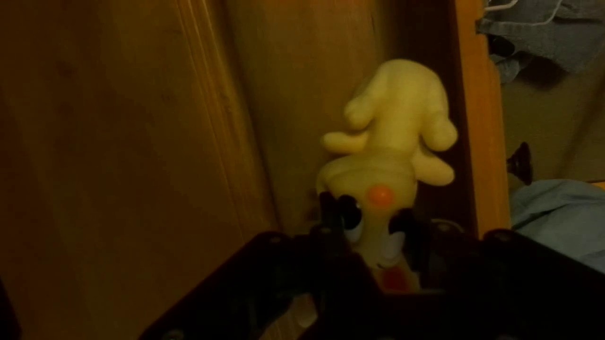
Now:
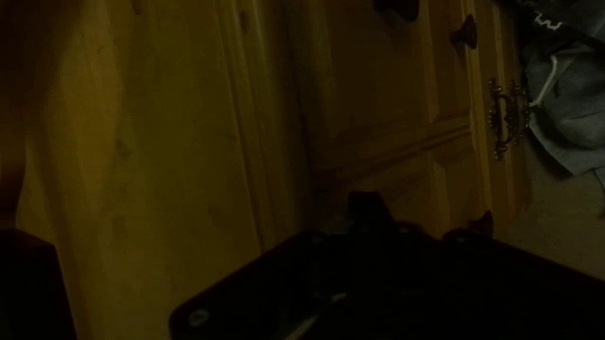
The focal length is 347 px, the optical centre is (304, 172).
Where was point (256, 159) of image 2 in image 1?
[200, 48]
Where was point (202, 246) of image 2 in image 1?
[158, 131]
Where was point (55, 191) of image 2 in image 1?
out of view
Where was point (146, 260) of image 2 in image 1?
[99, 168]
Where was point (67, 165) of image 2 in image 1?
out of view
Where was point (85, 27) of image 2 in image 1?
out of view
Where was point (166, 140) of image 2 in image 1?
[116, 50]
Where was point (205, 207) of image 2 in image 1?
[159, 96]
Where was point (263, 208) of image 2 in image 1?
[209, 84]
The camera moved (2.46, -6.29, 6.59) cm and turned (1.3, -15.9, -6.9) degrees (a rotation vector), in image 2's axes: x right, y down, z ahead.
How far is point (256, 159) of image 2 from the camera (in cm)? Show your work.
Same point in image 1: (200, 48)
Lens distortion: small
With the camera's turn undone = (200, 48) rotated by (-1.3, 15.9, 6.9) degrees = (314, 56)
Disparity in y = 56 - 159 = -103 px
Pixels from centre = 56 - 172 = -116 px
Depth = (focal length * move down - pixels from centre * move ahead) / disparity = (347 * (-6.29) - (-116) * 6.59) / (-103) = (-2182.63 - (-764.44)) / (-103) = -1418.19 / (-103) = 13.8 cm
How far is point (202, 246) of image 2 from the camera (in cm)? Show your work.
Same point in image 1: (158, 131)
Lens distortion: small
With the camera's turn undone = (158, 131) rotated by (-1.3, 15.9, 6.9) degrees = (267, 131)
Disparity in y = 131 - 246 = -115 px
Pixels from centre = 131 - 172 = -41 px
Depth = (focal length * move down - pixels from centre * move ahead) / disparity = (347 * (-6.29) - (-41) * 6.59) / (-115) = (-2182.63 - (-270.19)) / (-115) = -1912.44 / (-115) = 16.6 cm
